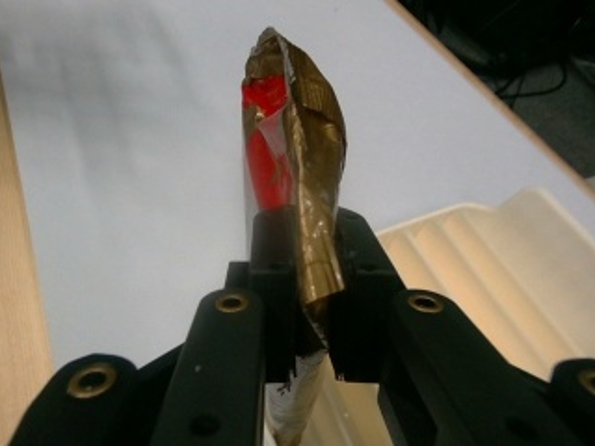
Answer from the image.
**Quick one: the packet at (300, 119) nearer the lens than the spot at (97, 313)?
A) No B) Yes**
B)

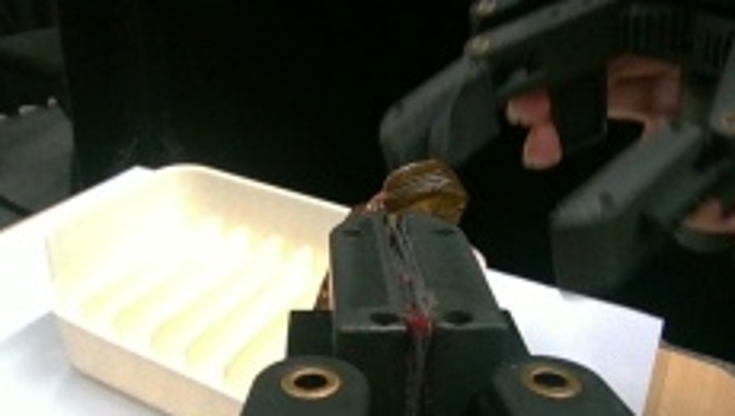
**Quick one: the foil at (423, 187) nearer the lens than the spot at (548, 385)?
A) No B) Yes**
A)

